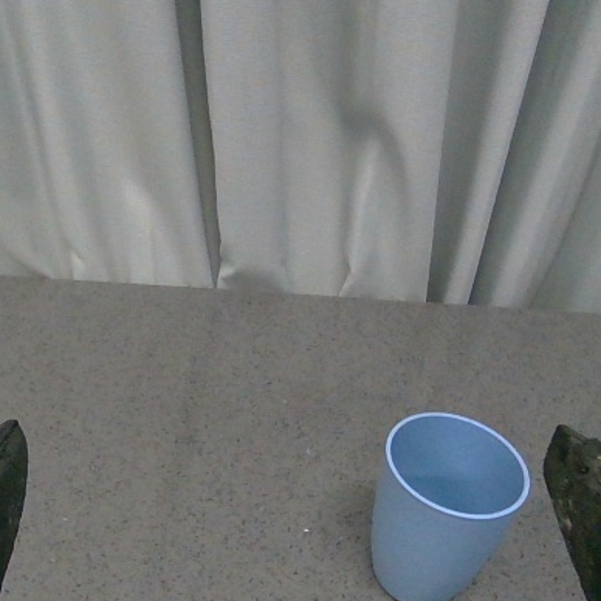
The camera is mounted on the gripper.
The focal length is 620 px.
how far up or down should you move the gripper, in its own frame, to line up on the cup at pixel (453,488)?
Down 20.7 centimetres
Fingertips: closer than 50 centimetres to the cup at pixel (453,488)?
Yes
